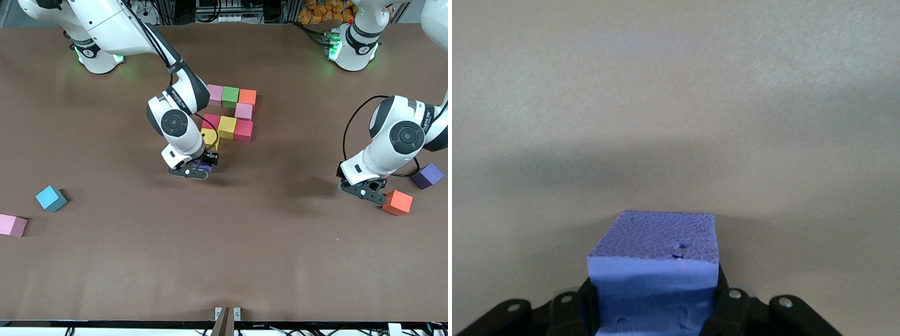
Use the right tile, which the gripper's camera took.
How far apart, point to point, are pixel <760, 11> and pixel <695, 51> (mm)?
About 40 mm.
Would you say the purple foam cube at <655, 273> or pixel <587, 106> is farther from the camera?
Pixel <587, 106> is the more distant one.
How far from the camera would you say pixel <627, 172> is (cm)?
Looks like 17.1 cm.
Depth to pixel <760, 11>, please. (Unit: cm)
Around 14.4 cm.
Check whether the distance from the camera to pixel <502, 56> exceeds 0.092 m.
Yes.
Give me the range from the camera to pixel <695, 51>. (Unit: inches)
The camera is 6.0 in from pixel <695, 51>.
